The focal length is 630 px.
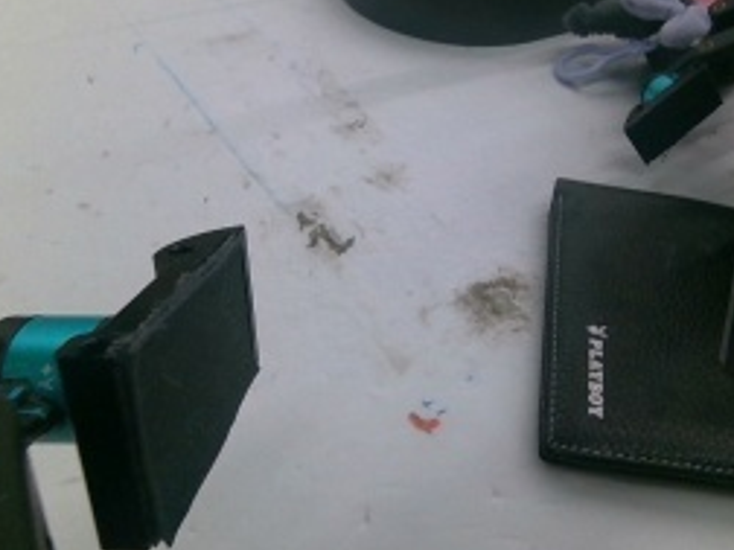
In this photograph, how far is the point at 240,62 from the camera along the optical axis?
316mm

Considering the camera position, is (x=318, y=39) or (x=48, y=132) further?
(x=318, y=39)

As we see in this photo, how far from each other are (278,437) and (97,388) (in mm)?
112

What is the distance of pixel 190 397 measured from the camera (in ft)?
0.273

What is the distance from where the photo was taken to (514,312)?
209mm

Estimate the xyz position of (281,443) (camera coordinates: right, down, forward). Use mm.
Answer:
(-23, 46, 176)

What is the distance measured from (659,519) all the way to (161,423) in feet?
0.461

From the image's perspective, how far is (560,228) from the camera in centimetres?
21.8

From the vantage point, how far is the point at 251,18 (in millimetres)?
349

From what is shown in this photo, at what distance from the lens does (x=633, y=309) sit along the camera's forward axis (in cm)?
19.3

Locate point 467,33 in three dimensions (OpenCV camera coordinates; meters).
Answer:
(0.054, -0.129, 0.328)

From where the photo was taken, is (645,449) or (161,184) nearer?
(645,449)

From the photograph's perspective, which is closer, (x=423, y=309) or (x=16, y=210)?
(x=423, y=309)

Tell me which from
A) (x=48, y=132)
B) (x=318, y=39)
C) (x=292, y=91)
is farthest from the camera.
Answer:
(x=318, y=39)

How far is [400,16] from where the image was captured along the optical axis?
33.3 cm

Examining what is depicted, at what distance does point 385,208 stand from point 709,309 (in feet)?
0.393

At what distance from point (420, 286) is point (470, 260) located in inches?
0.90

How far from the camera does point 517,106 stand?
0.296 metres

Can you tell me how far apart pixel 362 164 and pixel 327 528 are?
149mm

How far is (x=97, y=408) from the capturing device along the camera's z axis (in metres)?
0.071

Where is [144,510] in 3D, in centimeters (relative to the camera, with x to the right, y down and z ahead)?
(-2.5, 2.6, 7.4)

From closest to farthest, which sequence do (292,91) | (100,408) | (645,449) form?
(100,408) < (645,449) < (292,91)

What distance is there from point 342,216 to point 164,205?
0.066 meters
